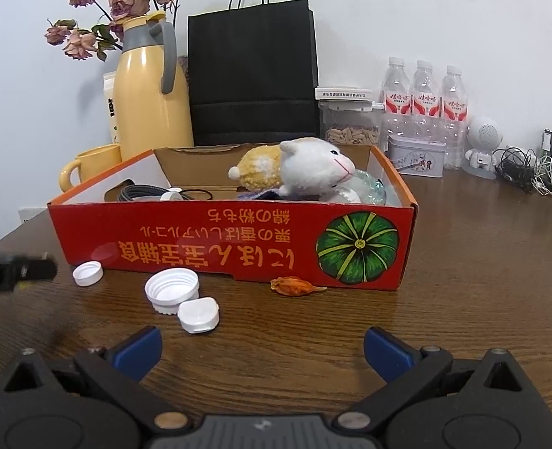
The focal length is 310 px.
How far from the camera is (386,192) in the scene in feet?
0.938

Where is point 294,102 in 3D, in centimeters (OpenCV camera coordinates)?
(3.4, -22.7, 54.8)

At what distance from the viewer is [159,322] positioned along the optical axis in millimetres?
203

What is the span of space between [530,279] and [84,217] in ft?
1.406

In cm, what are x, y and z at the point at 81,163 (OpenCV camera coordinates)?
(-35.5, -12.0, 48.7)

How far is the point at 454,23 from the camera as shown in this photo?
0.492 m

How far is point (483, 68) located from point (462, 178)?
0.909ft

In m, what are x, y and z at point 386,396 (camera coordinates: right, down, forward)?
(0.026, 0.039, 0.062)

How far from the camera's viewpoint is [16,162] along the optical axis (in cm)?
91.2

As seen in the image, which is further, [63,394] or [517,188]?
[517,188]

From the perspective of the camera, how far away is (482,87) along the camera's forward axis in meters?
0.536

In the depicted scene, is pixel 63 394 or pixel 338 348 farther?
pixel 338 348

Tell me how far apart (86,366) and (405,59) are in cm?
71.5

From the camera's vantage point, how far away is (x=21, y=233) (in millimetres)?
381

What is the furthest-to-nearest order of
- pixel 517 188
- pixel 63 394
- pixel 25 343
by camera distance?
1. pixel 517 188
2. pixel 25 343
3. pixel 63 394

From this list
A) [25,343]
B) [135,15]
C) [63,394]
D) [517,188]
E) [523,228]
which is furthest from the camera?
[517,188]

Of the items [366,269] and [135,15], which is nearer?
[366,269]

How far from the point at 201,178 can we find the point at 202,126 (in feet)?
0.671

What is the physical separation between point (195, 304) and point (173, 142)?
14.97 inches

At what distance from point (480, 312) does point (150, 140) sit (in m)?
0.513

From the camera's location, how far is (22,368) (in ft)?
0.195

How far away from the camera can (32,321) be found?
0.198 meters

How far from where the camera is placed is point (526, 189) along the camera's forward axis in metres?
0.492
